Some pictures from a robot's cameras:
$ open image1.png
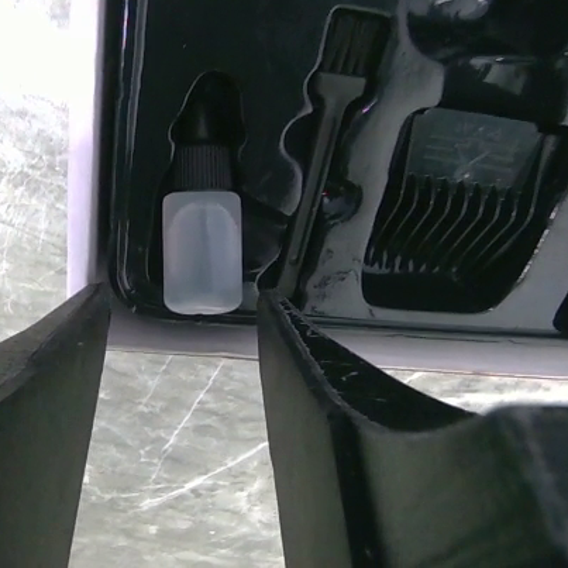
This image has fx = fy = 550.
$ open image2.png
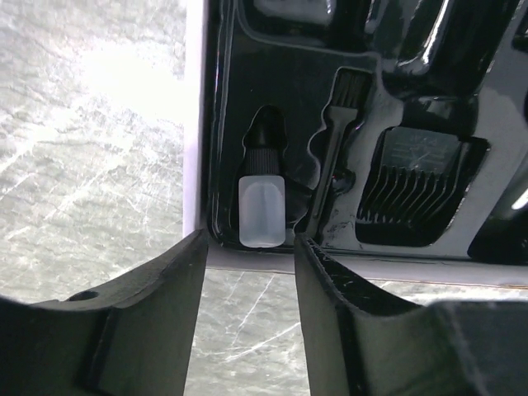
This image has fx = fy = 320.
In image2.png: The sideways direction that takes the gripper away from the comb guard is left.
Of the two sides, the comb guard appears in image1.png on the right.
